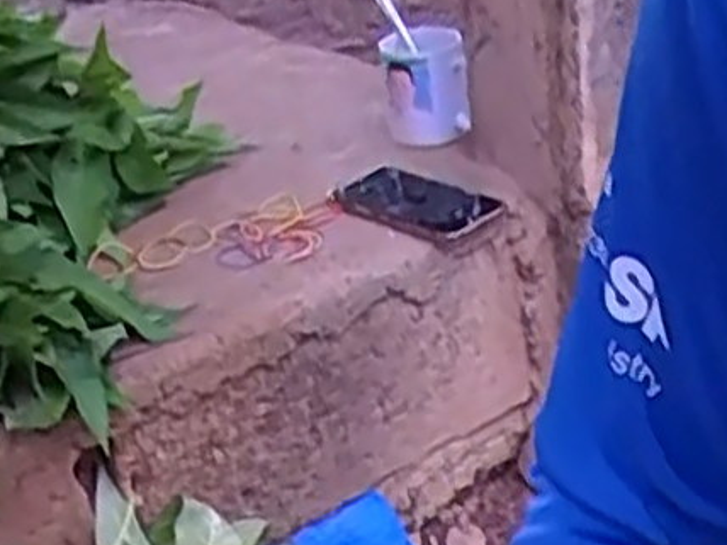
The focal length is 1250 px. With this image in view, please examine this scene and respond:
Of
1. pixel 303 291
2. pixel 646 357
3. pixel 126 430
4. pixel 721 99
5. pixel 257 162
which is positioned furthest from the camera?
pixel 257 162

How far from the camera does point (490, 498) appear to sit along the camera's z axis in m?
1.195

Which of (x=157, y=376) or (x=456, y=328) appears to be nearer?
(x=157, y=376)

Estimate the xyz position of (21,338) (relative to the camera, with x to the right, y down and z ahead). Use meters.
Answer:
(-0.232, 0.045, 0.872)

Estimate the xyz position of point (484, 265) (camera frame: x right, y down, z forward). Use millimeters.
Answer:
(109, -6, 1116)

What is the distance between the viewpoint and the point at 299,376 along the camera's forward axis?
1.025 metres

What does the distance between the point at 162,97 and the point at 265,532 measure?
638 millimetres

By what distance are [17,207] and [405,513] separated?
17.32 inches

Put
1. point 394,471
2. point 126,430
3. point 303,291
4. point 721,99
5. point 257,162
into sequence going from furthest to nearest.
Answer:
1. point 257,162
2. point 394,471
3. point 303,291
4. point 126,430
5. point 721,99

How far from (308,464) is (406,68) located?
42.8 centimetres

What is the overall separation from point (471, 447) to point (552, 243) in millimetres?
216

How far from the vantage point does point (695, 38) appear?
0.269m

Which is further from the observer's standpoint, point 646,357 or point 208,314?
point 208,314

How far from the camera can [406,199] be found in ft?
4.050

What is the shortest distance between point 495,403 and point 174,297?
33.4 cm

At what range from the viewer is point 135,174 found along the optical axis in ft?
3.847

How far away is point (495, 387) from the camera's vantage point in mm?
1180

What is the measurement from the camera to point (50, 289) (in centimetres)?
93.6

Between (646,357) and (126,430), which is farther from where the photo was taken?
(126,430)

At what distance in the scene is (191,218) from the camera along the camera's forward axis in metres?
1.169

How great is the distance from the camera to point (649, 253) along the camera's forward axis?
1.069ft

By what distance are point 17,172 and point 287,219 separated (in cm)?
23.3

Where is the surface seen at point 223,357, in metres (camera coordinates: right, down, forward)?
(-0.106, 0.065, 0.966)
